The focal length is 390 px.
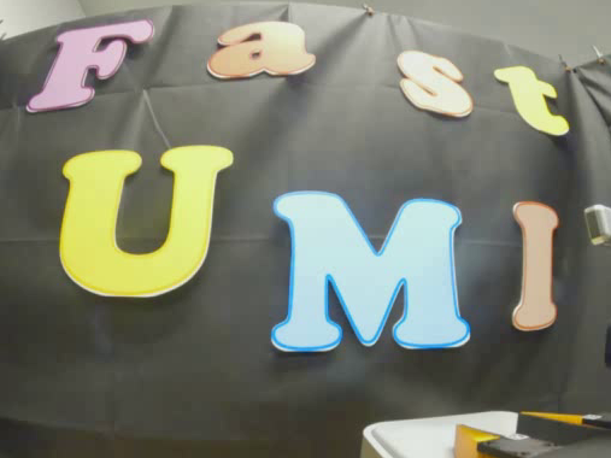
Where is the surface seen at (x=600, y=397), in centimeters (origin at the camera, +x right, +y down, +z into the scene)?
(85.9, 47.0, 75.8)

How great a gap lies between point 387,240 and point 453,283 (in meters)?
0.18

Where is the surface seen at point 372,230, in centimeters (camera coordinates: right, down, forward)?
(13.9, 0.1, 78.7)

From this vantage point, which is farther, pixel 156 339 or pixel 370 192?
pixel 370 192

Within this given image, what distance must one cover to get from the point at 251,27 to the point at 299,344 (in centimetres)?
95.4

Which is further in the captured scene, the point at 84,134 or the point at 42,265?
the point at 84,134

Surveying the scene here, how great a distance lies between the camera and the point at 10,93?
0.79 m

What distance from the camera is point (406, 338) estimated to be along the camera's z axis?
0.70m

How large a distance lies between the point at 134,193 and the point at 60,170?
204mm

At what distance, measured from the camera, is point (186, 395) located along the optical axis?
0.62m

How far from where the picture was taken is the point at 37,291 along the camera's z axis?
0.63 m

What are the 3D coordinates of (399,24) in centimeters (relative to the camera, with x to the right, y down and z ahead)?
(29.5, -74.6, 103.5)

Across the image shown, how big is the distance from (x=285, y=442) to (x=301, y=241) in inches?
17.42

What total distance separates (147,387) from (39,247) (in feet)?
1.31

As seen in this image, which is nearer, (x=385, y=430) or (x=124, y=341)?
(x=385, y=430)

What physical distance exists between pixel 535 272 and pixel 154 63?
43.96 inches

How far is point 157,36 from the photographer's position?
908 millimetres

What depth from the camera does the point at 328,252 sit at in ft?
2.42

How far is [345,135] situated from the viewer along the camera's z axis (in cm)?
84.5

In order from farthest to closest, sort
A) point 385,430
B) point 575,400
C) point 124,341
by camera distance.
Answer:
point 575,400
point 124,341
point 385,430

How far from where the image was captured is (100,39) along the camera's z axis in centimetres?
89.8

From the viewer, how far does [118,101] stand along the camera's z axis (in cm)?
81.7

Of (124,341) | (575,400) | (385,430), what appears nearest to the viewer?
(385,430)
